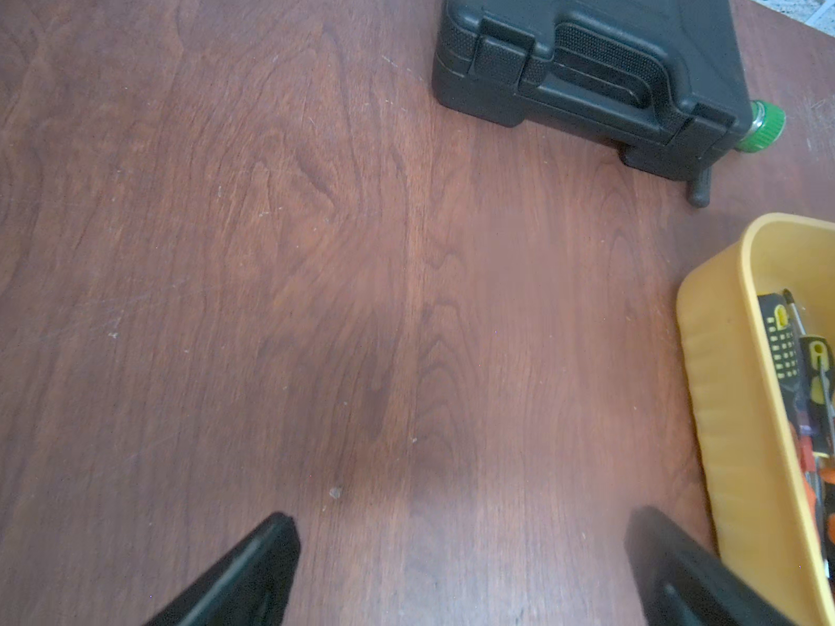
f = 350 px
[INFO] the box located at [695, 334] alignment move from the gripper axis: Right: 15.6 centimetres; down: 2.9 centimetres
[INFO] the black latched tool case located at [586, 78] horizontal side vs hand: Right
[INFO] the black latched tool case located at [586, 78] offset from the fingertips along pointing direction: 23.8 centimetres
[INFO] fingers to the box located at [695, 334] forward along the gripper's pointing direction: 14.7 centimetres
